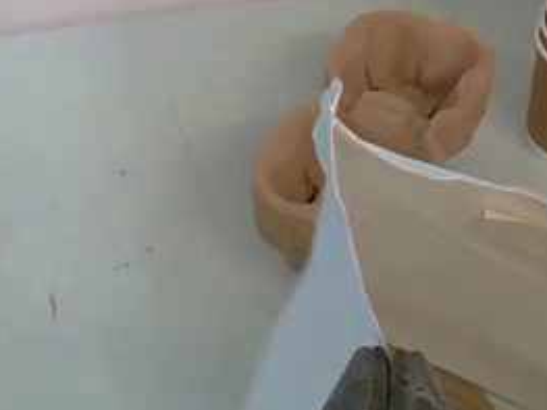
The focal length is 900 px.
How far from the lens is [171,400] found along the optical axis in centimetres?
51.0

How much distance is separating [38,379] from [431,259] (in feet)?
1.259

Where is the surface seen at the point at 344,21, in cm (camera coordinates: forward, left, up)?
(75.8, -6.2, 15.2)

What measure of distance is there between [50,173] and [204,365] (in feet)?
0.619

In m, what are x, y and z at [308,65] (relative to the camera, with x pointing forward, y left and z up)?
(0.717, -0.031, 0.109)

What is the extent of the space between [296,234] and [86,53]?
0.943 ft

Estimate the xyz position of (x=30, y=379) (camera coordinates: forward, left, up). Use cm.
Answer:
(51.9, 13.4, -9.9)

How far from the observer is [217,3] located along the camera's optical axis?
0.767 metres

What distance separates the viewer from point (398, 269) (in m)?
0.187

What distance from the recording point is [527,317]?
0.181m

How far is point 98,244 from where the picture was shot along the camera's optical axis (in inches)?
23.16

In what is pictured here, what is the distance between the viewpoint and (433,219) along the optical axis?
17.7 cm

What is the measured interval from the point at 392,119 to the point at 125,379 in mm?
223

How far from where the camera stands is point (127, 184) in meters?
0.625

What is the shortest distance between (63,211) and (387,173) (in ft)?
1.506

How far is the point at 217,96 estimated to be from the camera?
68.8 cm

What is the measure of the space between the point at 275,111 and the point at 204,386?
0.789 ft

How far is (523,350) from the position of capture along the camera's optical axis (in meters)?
0.187
